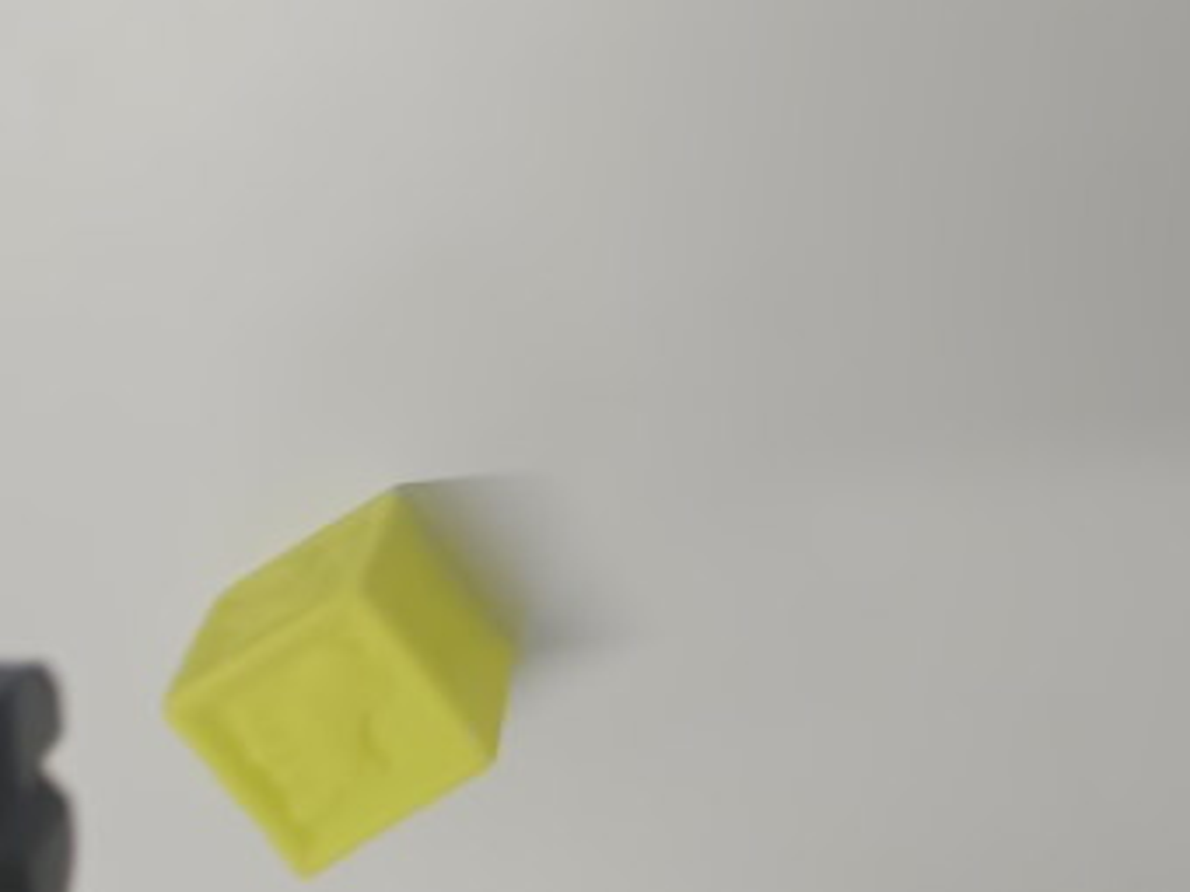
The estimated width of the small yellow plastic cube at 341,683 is 7.8cm.
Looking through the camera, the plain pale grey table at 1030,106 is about 42.0cm away.
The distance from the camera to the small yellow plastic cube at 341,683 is 39.9cm.
